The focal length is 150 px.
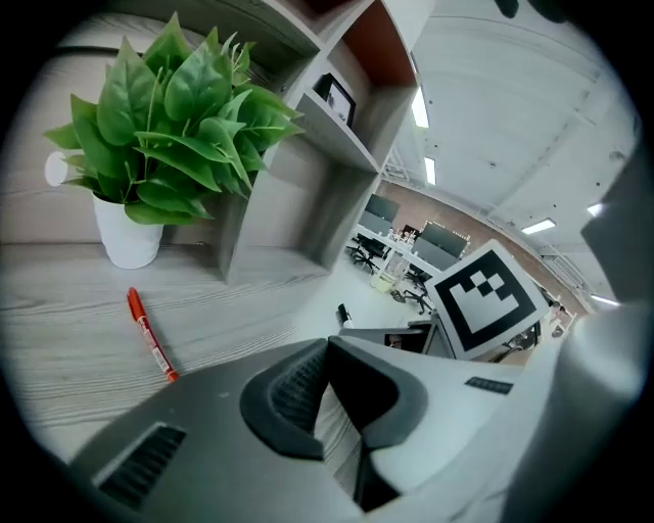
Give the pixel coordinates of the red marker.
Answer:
(148, 335)

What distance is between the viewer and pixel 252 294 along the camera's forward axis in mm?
208

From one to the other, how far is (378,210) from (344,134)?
2408 millimetres

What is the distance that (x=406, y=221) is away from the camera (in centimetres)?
457.2

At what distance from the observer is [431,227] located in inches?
75.41

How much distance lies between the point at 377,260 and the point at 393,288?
2.339 ft

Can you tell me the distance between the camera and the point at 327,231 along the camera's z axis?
40.4cm

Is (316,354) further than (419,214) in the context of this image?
No

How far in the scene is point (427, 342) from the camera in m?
0.08

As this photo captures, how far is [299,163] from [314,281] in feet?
0.85

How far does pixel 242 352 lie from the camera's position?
12.8cm

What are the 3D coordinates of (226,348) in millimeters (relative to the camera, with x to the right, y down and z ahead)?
(-97, 89, 123)

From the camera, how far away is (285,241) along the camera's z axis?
406 millimetres

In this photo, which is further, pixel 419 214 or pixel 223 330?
pixel 419 214

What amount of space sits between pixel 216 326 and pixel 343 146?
33.5 cm

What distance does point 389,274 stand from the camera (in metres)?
2.38

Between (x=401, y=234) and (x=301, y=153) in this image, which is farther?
(x=401, y=234)

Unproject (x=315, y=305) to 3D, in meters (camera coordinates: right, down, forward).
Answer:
(-0.017, 0.080, 0.248)
